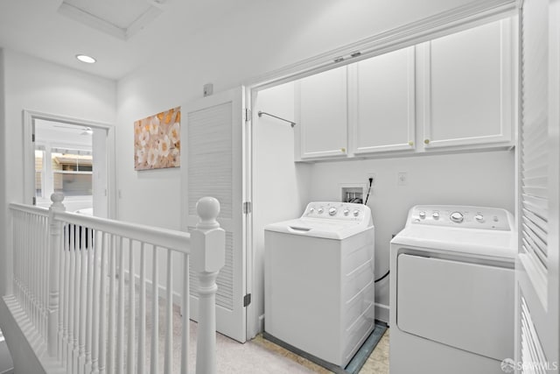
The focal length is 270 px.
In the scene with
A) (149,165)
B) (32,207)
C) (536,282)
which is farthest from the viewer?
(149,165)

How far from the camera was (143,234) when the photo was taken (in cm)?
95

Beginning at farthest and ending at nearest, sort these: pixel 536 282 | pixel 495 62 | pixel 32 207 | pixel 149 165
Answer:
pixel 149 165
pixel 32 207
pixel 495 62
pixel 536 282

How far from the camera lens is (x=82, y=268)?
1.42m

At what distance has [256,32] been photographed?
2.02 metres

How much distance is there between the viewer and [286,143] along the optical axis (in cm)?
249

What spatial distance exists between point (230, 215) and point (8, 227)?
251cm

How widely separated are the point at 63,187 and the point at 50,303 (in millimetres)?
5609

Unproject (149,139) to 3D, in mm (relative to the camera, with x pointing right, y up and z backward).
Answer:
(-1494, 540, -3059)

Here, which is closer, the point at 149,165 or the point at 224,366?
the point at 224,366

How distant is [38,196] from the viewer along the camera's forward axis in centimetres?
559

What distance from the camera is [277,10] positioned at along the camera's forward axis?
188 cm

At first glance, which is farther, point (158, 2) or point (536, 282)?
point (158, 2)

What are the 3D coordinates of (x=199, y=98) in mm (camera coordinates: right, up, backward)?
(-736, 812, -2461)

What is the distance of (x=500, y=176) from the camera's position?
187cm

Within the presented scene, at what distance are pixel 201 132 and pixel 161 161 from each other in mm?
888

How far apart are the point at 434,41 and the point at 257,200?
1.69m

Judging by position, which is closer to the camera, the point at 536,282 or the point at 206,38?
the point at 536,282

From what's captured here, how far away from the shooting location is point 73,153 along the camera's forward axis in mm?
6148

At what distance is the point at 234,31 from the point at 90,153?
615 cm

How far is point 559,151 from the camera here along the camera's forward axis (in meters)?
0.46

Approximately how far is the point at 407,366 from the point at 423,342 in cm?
17

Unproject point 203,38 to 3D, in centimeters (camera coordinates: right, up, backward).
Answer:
(-70, 136, -245)
